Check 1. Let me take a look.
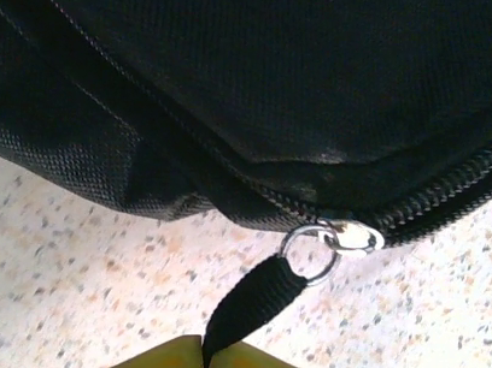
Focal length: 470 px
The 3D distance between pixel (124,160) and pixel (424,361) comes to 0.132m.
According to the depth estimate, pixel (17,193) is 0.131m from the camera.
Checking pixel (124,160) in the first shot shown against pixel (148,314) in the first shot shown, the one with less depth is pixel (124,160) in the first shot shown.
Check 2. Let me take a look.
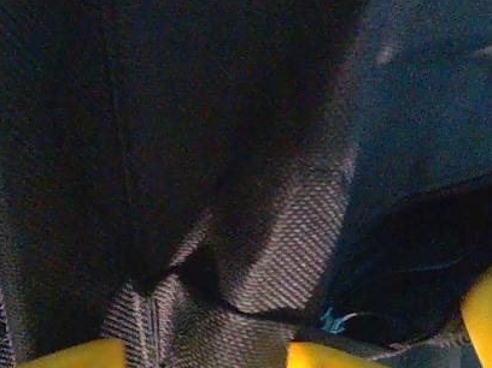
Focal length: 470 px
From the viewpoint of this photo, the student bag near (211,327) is 0.087m away.
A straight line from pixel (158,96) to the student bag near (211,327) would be 0.044m long.
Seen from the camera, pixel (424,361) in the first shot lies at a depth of 0.175m.
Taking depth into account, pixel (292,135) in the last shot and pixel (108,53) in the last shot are 0.034m apart.
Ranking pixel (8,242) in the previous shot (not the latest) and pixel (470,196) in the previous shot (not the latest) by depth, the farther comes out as pixel (8,242) in the previous shot (not the latest).
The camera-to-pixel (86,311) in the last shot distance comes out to 0.086m.
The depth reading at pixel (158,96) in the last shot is 0.080m.
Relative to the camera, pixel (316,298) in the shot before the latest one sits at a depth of 0.161m.
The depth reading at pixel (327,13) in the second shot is 0.078m.
